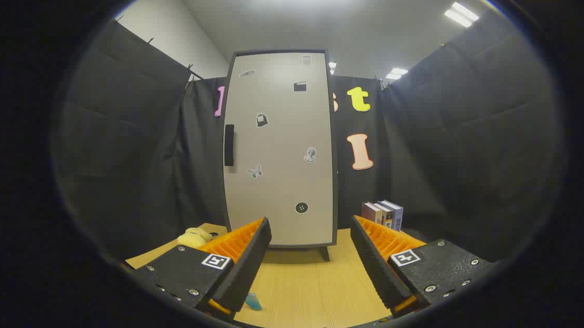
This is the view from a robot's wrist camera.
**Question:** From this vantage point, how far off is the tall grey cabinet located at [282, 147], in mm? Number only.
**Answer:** 520

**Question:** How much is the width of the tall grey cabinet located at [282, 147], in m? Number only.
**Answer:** 0.342

